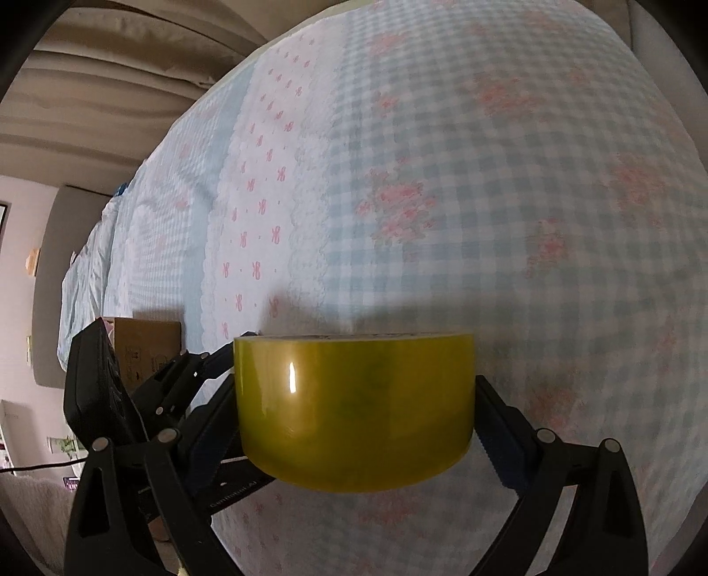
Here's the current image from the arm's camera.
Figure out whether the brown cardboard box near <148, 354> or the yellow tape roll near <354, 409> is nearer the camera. The yellow tape roll is in front.
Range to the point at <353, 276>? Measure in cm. 16.7 centimeters, roughly.
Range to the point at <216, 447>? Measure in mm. Estimated at 75 millimeters.
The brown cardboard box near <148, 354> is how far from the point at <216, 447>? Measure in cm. It comes to 26.8 centimeters.
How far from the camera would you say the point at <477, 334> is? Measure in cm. About 12.5 centimeters.
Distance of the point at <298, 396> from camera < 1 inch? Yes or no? no
